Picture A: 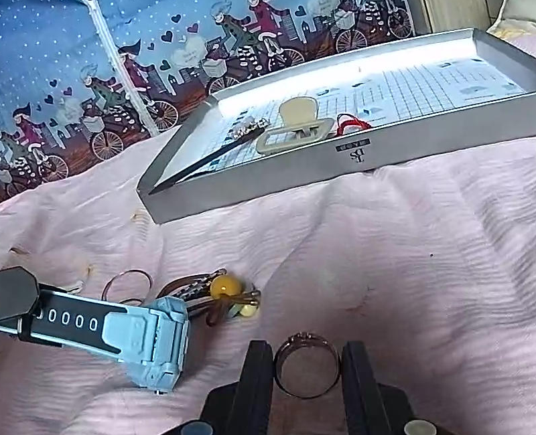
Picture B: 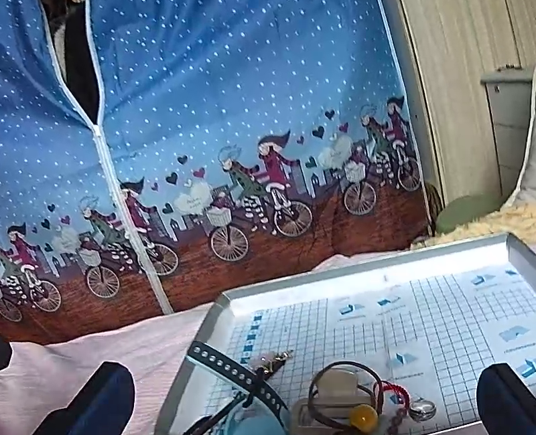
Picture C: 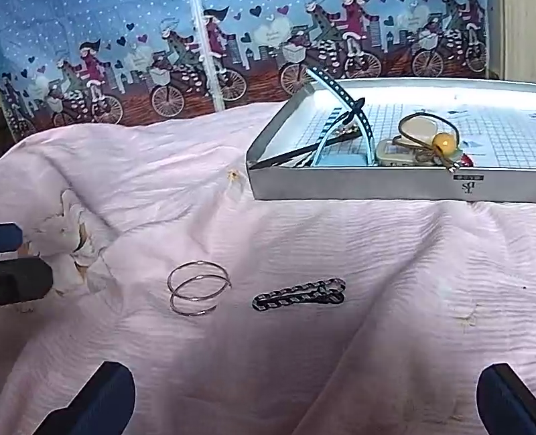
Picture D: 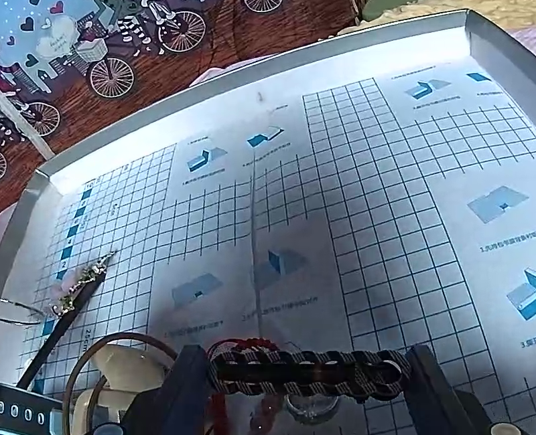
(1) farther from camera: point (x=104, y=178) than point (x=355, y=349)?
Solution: yes
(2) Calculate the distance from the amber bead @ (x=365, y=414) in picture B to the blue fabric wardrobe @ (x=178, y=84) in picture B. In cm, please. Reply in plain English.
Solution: In the real scene, the amber bead @ (x=365, y=414) in picture B and the blue fabric wardrobe @ (x=178, y=84) in picture B are separated by 87.6 cm, point to point.
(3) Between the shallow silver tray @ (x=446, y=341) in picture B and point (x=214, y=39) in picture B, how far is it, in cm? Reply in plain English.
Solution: The Euclidean distance from point (x=214, y=39) in picture B to the shallow silver tray @ (x=446, y=341) in picture B measures 84.7 cm.
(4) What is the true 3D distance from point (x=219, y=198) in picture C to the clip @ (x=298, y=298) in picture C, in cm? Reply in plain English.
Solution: The vector from point (x=219, y=198) in picture C to the clip @ (x=298, y=298) in picture C has a length of 15.6 cm.
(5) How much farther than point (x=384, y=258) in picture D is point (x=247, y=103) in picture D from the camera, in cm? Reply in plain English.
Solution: Point (x=247, y=103) in picture D is farther from the camera than point (x=384, y=258) in picture D by 10.9 cm.
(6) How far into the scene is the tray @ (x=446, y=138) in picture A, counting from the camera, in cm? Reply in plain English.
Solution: The distance between the lens and the tray @ (x=446, y=138) in picture A is 26.2 cm.
